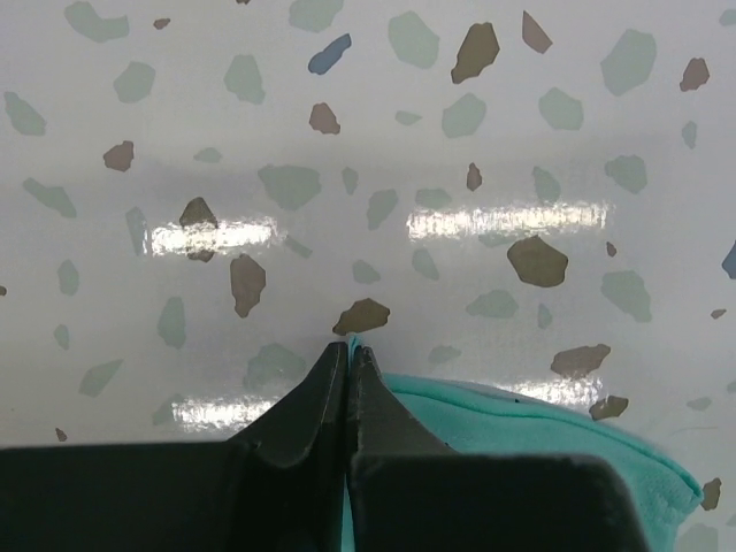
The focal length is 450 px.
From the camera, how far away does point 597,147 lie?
0.146 m

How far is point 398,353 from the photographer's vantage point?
0.501 feet

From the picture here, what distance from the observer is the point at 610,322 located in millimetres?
153

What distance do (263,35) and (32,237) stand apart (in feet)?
0.329

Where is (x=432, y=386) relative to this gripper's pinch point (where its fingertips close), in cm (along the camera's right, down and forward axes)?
(2.8, 1.2, 0.6)

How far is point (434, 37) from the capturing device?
0.141m

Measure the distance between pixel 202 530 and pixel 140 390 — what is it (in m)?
0.142

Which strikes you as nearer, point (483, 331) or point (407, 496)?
point (407, 496)

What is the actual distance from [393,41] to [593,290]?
0.344 ft

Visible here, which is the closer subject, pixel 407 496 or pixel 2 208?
pixel 407 496

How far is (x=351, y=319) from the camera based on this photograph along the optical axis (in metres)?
0.151

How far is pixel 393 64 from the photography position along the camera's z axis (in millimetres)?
141

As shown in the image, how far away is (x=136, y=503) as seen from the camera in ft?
0.101

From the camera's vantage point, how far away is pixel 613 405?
0.515 feet

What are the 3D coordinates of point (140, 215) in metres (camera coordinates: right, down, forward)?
(-0.077, -0.021, 0.146)

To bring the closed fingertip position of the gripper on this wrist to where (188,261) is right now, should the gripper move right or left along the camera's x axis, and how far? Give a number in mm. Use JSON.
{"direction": "left", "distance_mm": 54}

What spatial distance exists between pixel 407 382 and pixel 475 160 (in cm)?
7.7

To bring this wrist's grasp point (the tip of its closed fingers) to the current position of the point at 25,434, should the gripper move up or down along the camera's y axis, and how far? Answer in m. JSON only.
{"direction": "down", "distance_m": 0.029}

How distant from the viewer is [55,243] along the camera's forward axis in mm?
146

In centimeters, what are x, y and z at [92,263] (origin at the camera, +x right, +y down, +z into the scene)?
(-9.4, -0.5, 14.7)

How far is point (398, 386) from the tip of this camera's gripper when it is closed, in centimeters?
2.1

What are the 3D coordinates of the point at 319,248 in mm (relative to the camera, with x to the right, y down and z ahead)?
(-19, -10, 148)

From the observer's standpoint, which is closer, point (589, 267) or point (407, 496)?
point (407, 496)

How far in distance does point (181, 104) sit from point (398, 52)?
0.233 ft

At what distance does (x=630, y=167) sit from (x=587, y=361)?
6.7 cm
